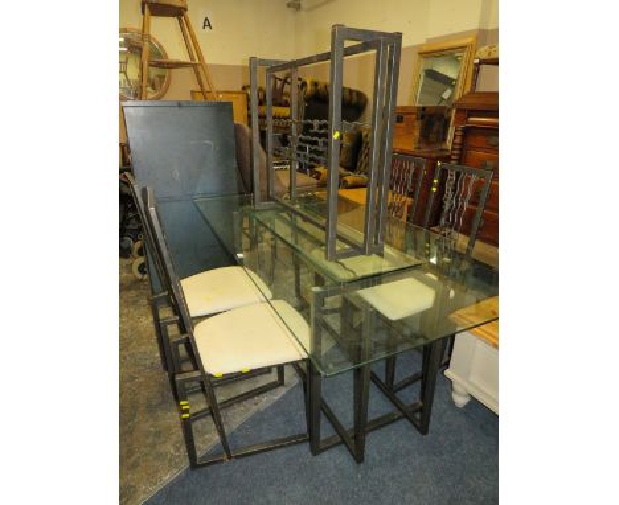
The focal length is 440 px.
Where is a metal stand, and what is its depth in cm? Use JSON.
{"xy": [332, 131], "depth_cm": 150.8}
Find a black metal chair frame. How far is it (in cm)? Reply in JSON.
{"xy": [203, 373], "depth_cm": 146.8}
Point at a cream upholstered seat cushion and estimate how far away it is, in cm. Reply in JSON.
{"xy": [251, 337], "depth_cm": 163.4}
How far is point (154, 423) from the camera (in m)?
1.912
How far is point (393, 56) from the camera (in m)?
1.436
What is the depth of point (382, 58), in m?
1.443
